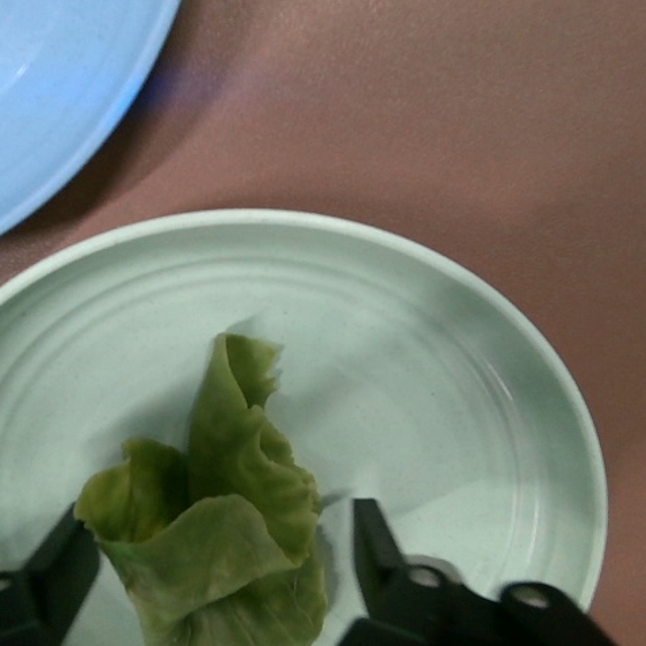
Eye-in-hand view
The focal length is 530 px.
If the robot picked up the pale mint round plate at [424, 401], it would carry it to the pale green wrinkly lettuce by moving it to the left in the frame.
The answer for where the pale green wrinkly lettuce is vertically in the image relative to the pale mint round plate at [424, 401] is down.
